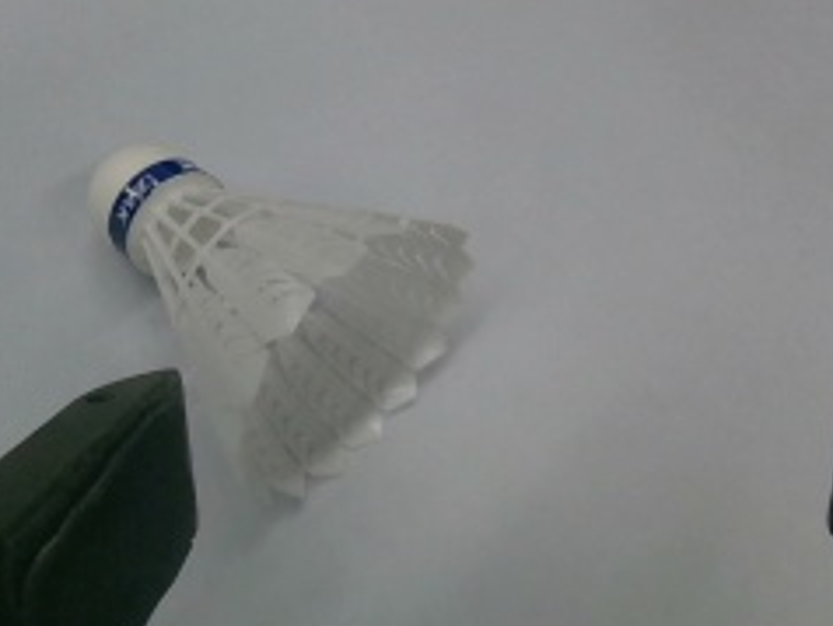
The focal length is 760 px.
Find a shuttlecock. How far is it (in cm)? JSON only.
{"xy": [271, 316], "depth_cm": 12.2}
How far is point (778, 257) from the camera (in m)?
0.231
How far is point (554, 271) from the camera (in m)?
0.206
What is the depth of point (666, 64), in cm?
25.1
